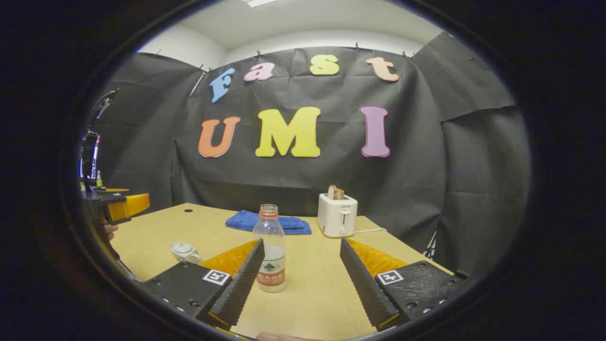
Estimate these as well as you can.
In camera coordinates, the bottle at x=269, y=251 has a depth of 21.0 centimeters.
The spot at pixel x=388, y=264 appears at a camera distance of 7.9 centimeters.
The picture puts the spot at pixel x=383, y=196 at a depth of 69.5 centimeters.
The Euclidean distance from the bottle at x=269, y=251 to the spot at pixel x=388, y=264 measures 18.8 centimeters.
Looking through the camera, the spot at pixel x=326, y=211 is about 54.6 centimeters away.
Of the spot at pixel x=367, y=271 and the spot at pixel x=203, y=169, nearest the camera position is the spot at pixel x=367, y=271.
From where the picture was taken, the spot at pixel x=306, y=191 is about 76.3 centimeters away.
